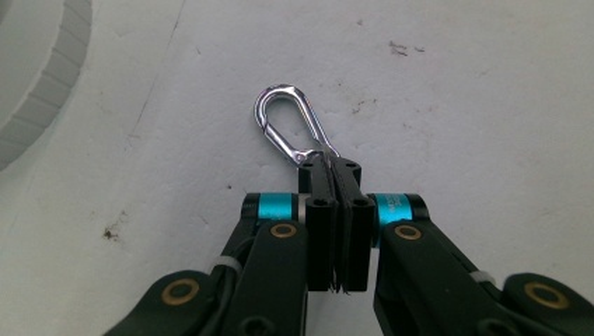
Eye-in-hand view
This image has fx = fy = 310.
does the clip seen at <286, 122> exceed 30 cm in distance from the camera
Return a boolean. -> false
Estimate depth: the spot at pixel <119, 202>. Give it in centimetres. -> approx. 12.1 cm
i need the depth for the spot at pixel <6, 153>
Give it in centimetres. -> approx. 12.0 cm
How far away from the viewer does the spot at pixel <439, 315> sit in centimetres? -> approx. 4.8 cm
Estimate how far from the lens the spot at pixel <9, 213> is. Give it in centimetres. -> approx. 12.0 cm
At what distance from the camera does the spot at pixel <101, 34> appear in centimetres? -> approx. 13.3 cm
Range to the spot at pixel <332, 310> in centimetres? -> approx. 11.6 cm
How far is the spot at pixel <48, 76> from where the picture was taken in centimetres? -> approx. 11.9 cm
